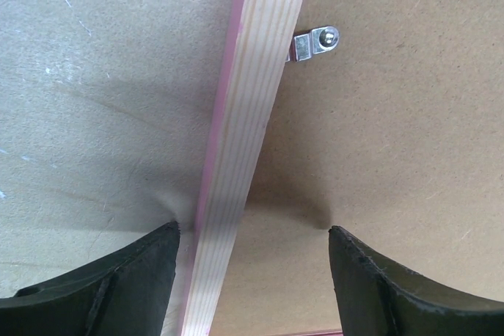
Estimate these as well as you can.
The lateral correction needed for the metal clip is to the right.
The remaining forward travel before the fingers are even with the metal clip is 2.7 cm.
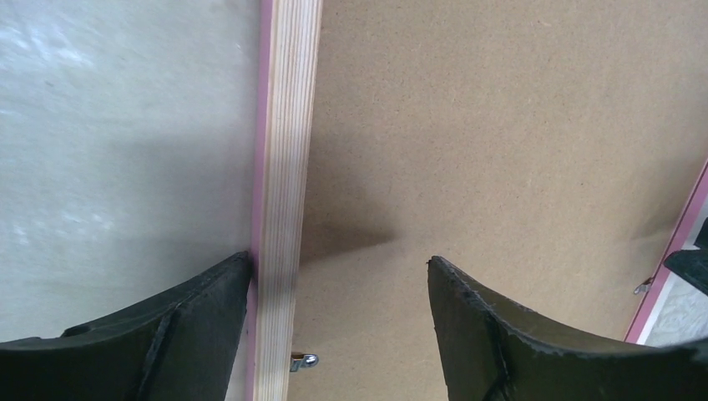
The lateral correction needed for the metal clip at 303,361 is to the left.
